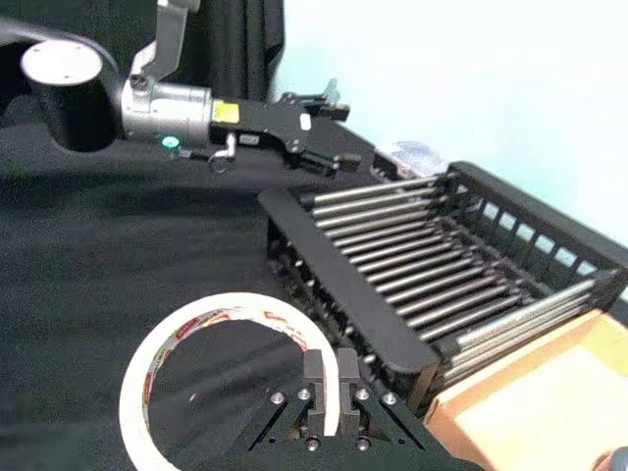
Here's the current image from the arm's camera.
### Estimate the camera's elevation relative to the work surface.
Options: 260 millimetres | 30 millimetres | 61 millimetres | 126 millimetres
260 millimetres

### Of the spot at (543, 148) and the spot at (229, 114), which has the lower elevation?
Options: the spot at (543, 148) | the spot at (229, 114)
the spot at (543, 148)

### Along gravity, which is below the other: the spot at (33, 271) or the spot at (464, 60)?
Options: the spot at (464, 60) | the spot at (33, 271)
the spot at (33, 271)

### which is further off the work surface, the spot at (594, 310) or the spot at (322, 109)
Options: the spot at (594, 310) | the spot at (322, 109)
the spot at (322, 109)

